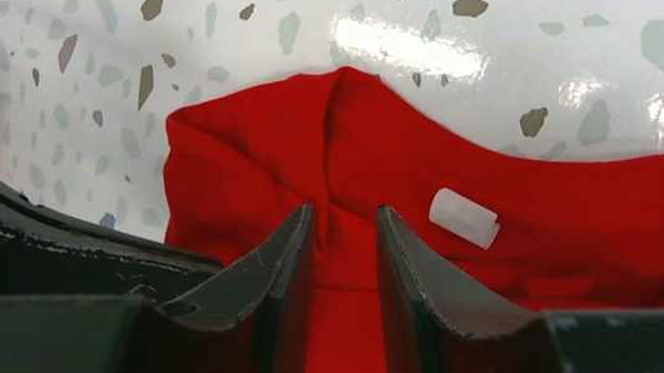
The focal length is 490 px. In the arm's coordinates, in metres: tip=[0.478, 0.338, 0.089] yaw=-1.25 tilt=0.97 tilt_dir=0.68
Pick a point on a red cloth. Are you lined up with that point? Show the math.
Red cloth: at (640, 232)
Going straight down, the gripper lands at: (412, 203)
Offset right in the picture ~ 0.082 m
Offset up in the picture ~ -0.007 m
Picture right, in the arm's axes = (cos(yaw), sin(yaw)) = (cos(-1.25), sin(-1.25)) = (0.315, -0.949)
Picture up, in the arm's axes = (-sin(yaw), cos(yaw)) = (0.949, 0.315)
Move = offset right * picture right + offset up * picture up = 0.082 * (0.315, -0.949) + (-0.007) * (0.949, 0.315) = (0.019, -0.080) m
New position = tip + move = (0.478, 0.338) + (0.019, -0.080) = (0.497, 0.258) m
Distance to move = sqrt(0.019**2 + (-0.080)**2) = 0.082 m
Lined up (within 0.02 m)? 0.082 >= 0.02, so no
